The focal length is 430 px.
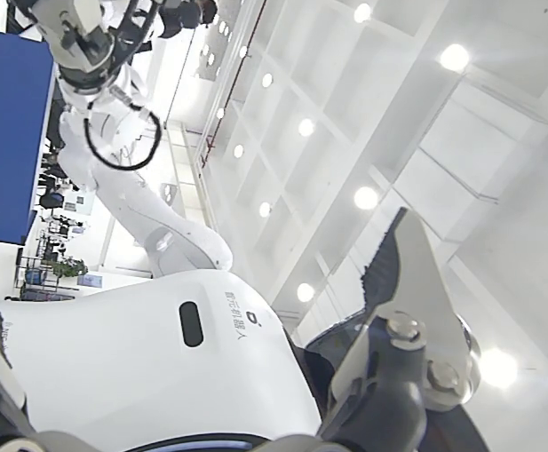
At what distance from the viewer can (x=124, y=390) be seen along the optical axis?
0.462 meters

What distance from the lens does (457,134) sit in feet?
16.446

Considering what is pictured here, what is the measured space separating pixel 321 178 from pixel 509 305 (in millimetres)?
2939

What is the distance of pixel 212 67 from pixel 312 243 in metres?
4.302

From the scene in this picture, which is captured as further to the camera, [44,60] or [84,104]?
[44,60]

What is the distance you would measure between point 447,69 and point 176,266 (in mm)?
5506

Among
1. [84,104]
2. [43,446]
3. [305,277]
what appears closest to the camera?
[43,446]

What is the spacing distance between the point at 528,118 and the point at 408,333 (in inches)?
199.25

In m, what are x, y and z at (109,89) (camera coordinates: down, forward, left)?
(-0.144, 0.416, 0.169)

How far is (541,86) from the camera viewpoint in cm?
451.1

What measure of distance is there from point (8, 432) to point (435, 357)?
80mm

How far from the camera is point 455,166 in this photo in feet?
16.402

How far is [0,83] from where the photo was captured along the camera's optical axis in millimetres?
1019

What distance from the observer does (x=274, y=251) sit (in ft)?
23.782

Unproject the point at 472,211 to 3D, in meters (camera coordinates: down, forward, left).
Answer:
(-0.157, 4.822, -1.988)

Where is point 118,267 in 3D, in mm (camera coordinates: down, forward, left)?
(747, 7089, 2653)

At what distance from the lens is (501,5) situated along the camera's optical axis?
4.916 m

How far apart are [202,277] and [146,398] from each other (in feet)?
0.601

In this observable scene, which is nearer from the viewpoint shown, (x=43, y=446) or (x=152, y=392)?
(x=43, y=446)

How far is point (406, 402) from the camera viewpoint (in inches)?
3.12

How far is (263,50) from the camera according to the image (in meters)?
8.017

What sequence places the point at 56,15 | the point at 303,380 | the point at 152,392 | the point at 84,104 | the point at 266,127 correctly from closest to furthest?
the point at 56,15
the point at 84,104
the point at 152,392
the point at 303,380
the point at 266,127
